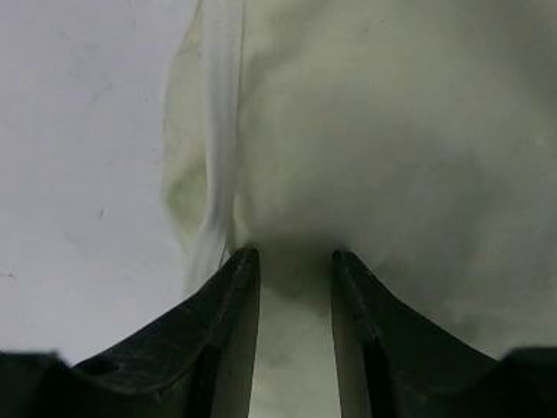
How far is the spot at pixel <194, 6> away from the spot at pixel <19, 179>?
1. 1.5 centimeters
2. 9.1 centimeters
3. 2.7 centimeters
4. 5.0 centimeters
2.
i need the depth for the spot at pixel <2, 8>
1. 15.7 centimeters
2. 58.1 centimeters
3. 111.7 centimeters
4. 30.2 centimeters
1.
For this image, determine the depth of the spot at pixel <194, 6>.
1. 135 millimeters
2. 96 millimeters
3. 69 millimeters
1.
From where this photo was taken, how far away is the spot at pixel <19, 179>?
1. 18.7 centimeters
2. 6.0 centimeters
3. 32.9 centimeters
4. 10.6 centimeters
1.
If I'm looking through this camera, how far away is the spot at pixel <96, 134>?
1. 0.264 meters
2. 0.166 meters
2.
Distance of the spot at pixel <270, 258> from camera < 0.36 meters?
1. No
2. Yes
2.
